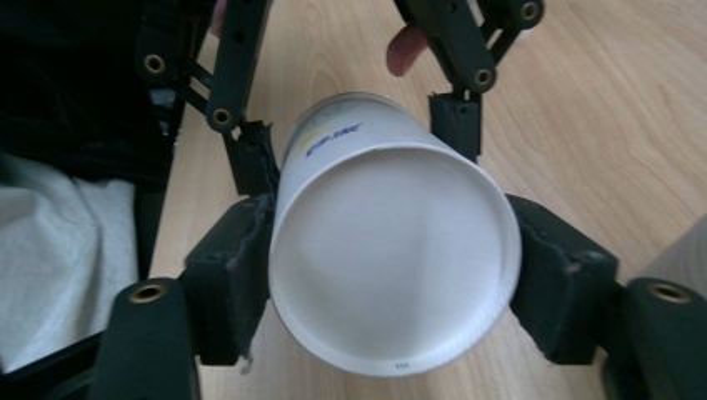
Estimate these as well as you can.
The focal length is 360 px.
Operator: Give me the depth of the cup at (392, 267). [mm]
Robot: Approximately 75 millimetres.
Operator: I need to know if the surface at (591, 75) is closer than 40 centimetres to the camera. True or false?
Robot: True.
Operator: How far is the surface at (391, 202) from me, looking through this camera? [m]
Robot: Somewhere near 0.072 metres.
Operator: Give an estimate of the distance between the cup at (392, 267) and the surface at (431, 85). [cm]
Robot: Just about 23.6 centimetres.
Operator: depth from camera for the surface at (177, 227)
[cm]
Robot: That's 24.6 centimetres.
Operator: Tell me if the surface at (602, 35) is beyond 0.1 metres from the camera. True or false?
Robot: True.
